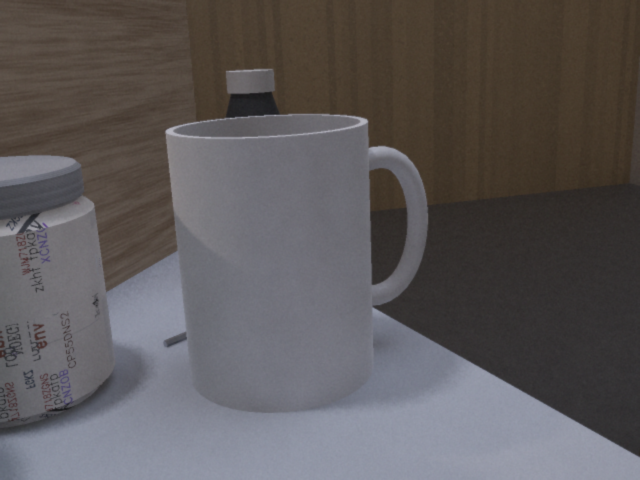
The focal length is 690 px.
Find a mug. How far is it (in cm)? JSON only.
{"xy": [283, 255], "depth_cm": 26.5}
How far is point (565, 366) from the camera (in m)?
2.19
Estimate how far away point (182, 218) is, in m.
0.28
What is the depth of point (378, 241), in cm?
365.8
